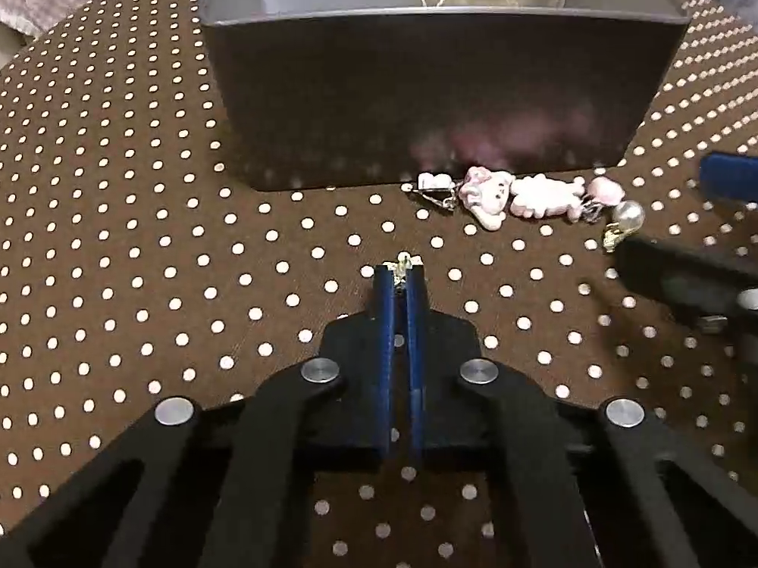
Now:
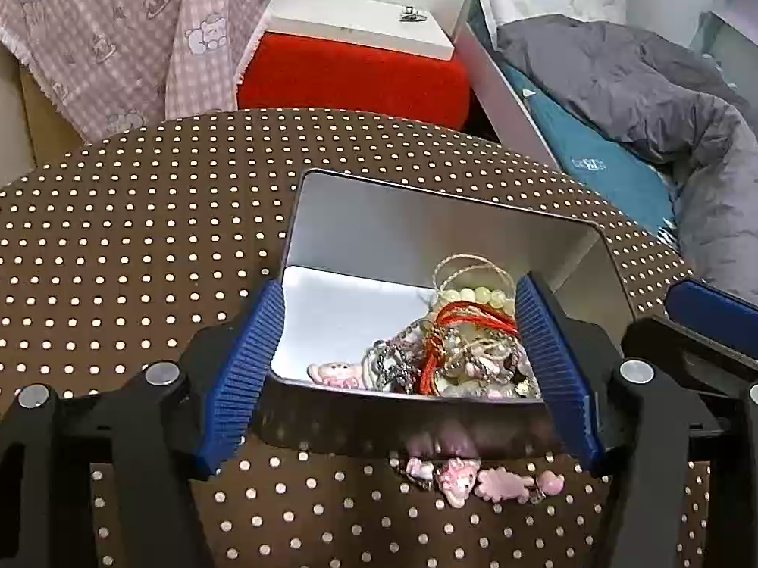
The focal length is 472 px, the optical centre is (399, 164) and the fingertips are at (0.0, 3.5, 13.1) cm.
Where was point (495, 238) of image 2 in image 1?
out of view
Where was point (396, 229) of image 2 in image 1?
out of view
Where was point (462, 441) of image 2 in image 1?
[482, 144]
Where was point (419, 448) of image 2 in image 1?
[432, 158]
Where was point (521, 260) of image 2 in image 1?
out of view
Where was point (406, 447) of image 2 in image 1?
[417, 160]
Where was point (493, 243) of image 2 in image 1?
out of view
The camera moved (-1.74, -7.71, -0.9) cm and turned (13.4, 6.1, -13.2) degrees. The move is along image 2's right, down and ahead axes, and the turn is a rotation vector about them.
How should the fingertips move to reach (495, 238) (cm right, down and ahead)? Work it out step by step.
Same point in image 1: out of view, so can't triangulate
Estimated depth ≈ 21.0 cm
Right of the camera ≈ 4.4 cm
Down from the camera ≈ 3.4 cm
Offset = (right, down, depth) - fingertips = (4.4, 3.4, 21.0) - (0.0, 3.5, 13.1) = (4.4, -0.1, 7.9) cm
Between the fingers? no
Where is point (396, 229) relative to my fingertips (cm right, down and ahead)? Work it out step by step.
Same point in image 1: out of view, so can't triangulate
Estimated depth ≈ 20.4 cm
Right of the camera = (x - centre x) · depth / focal length = (396 - 399) · 20.4 / 472 = -0.1 cm
Down from the camera = (y - centre y) · depth / focal length = (229 - 164) · 20.4 / 472 = 2.8 cm
Offset = (right, down, depth) - fingertips = (-0.1, 2.8, 20.4) - (0.0, 3.5, 13.1) = (-0.1, -0.7, 7.3) cm
Between the fingers? no
